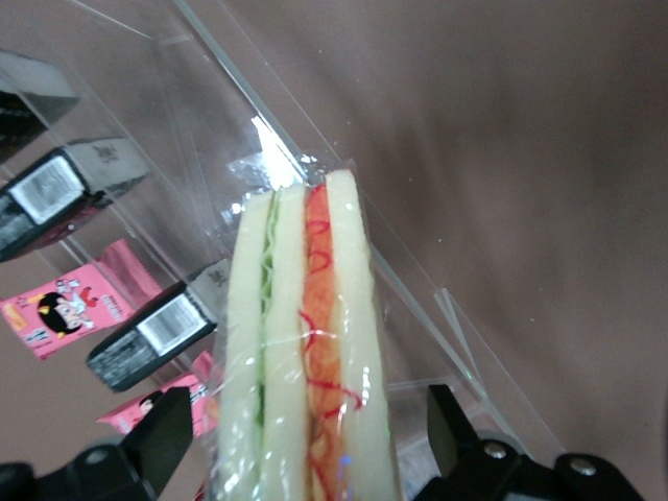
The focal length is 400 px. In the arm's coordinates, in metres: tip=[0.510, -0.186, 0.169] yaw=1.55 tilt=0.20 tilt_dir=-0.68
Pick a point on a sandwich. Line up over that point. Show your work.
Sandwich: pixel (304, 356)
Going straight down, the gripper lands at: (313, 389)
Gap right in the image ≈ 0.002 m
Gap up in the image ≈ 0.029 m
Image right, in the arm's axes = (cos(yaw), sin(yaw)) = (cos(1.55), sin(1.55)) = (0.021, 1.000)
Image up, in the arm's axes = (-sin(yaw), cos(yaw)) = (-1.000, 0.021)
Move = gap right × image right + gap up × image up = 0.002 × (0.021, 1.000) + 0.029 × (-1.000, 0.021) = (-0.029, 0.003) m
Target = tip + move = (0.510, -0.186) + (-0.029, 0.003) = (0.481, -0.183) m
Length of the move = √((-0.029)² + 0.003²) = 0.029 m
Lined up to begin with (within 0.02 m)? 0.029 ≥ 0.02, so no
